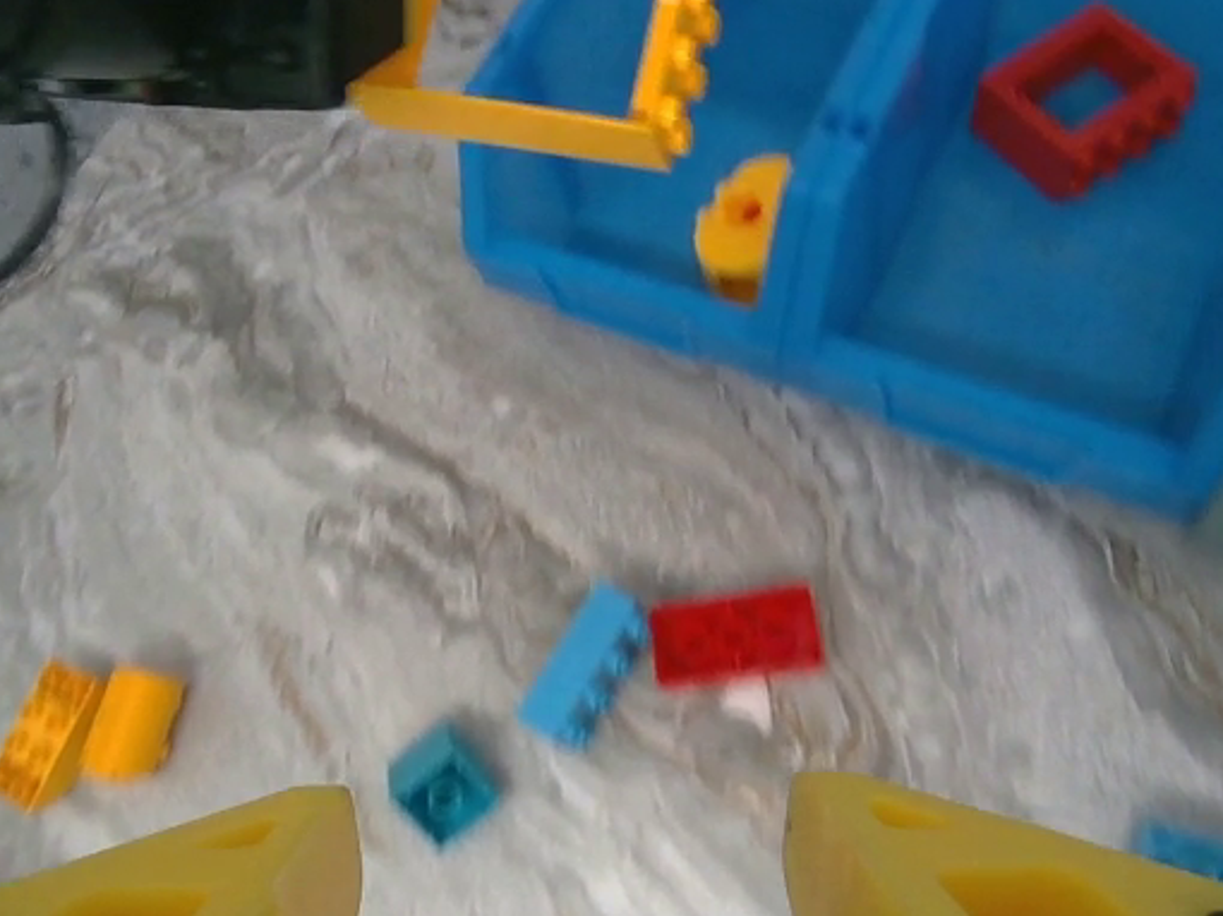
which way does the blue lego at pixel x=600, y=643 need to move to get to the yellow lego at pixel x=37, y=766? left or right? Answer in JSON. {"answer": "left"}
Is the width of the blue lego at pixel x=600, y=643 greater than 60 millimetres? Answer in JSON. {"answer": false}
